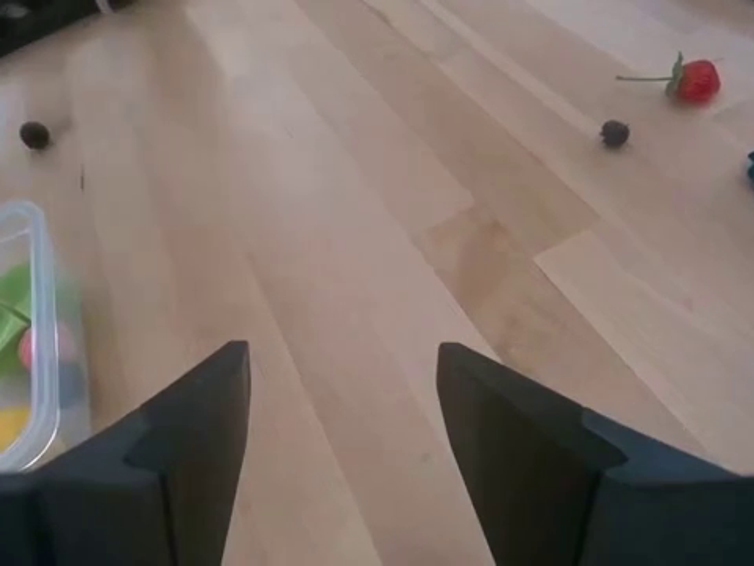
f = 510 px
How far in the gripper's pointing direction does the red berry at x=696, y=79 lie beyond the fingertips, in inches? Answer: ~9.0 inches
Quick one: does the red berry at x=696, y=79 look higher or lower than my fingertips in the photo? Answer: higher
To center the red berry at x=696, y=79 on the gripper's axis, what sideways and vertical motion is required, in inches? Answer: right: 8.7 inches / up: 2.5 inches
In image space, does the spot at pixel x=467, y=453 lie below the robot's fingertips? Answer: yes
